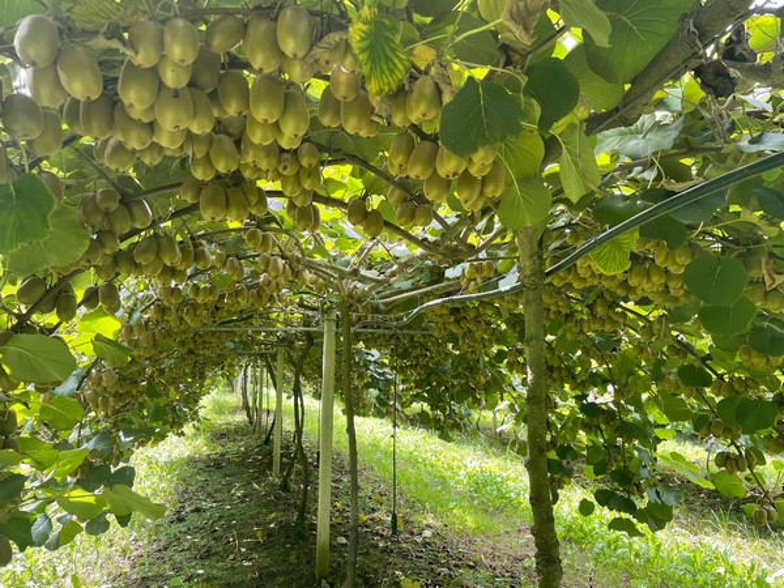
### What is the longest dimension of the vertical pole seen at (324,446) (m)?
1.625 m

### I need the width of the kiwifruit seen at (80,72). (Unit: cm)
5.2 cm

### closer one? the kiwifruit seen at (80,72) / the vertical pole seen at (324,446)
The kiwifruit

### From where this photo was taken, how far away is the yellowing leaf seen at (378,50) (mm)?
771 mm

